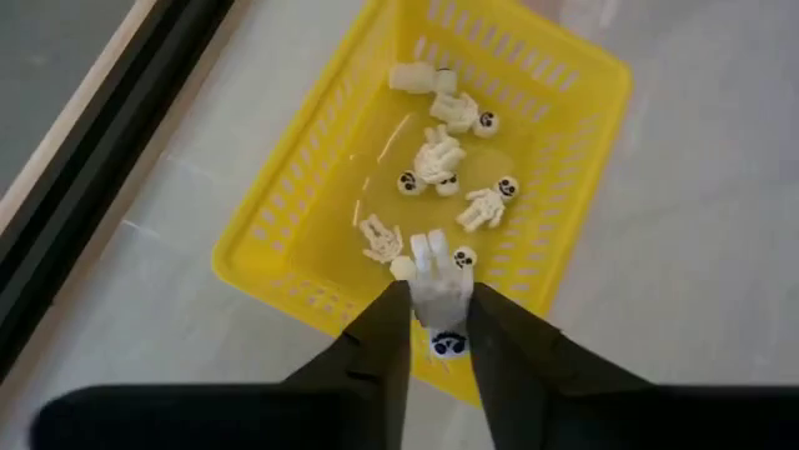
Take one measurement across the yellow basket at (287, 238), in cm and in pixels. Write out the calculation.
Actual size ≈ 11.3 cm
Edge pixels: (302, 106), (573, 244)
Size in the image = sqrt((573 - 302)^2 + (244 - 106)^2) = 304 px
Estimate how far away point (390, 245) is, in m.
0.182
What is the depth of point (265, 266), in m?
0.158
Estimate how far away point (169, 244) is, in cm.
18.6
